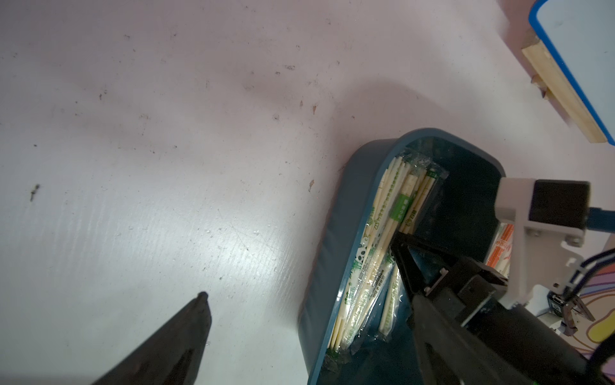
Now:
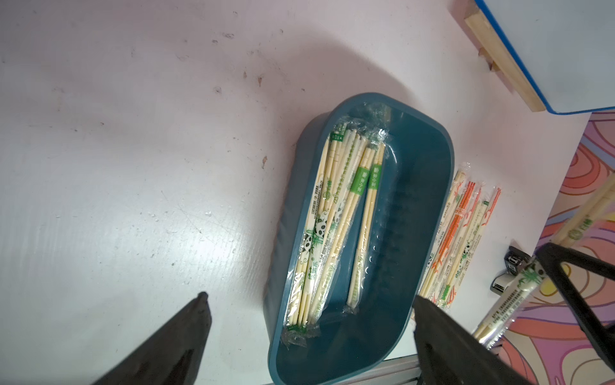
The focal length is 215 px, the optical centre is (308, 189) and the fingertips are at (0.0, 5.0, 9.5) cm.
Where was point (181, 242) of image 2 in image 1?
[229, 257]
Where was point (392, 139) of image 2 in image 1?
[437, 168]
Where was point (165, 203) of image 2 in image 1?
[220, 220]
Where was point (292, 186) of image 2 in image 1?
[337, 209]
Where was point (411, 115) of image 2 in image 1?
[466, 148]
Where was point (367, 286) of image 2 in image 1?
[400, 314]
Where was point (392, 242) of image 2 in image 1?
[428, 272]
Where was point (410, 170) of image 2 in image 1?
[454, 199]
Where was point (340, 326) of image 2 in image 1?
[369, 354]
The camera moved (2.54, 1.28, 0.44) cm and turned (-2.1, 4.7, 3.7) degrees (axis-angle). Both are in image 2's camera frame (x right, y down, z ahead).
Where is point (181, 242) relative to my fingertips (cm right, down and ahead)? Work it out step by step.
Same point in image 1: (229, 257)
Lens distortion: small
Corrected for the turn = (229, 257) rotated by (2.1, -4.7, -3.7) degrees = (214, 256)
Disparity in x = 214 - 181 = 33 px
Pixels from centre = 214 - 308 = -94 px
Depth = (focal length * move right - pixels from centre * move ahead) / disparity = (215 * 2.54 - (-94) * 0.44) / 33 = (546.1 - (-41.36)) / 33 = 587.46 / 33 = 17.8 cm
Right of the camera: about -10.5 cm
Down from the camera: about 4.1 cm
From the fingertips = (right, down, depth) - fingertips = (-10.5, 4.1, 17.8) - (0.0, 5.0, 9.5) = (-10.5, -0.9, 8.3) cm
Between the fingers? no
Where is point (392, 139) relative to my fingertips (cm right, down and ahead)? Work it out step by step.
Same point in image 1: (437, 168)
Lens distortion: small
Corrected for the turn = (437, 168) rotated by (2.1, -4.7, -3.7) degrees = (413, 154)
Disparity in x = 413 - 392 = 21 px
Pixels from centre = 413 - 308 = 105 px
Depth = (focal length * move right - pixels from centre * move ahead) / disparity = (215 * 2.54 - 105 * 0.44) / 21 = (546.1 - 46.2) / 21 = 499.9 / 21 = 23.8 cm
Right of the camera: about 9.4 cm
Down from the camera: about -5.2 cm
From the fingertips = (right, down, depth) - fingertips = (9.4, -5.2, 23.8) - (0.0, 5.0, 9.5) = (9.4, -10.2, 14.3) cm
Between the fingers? no
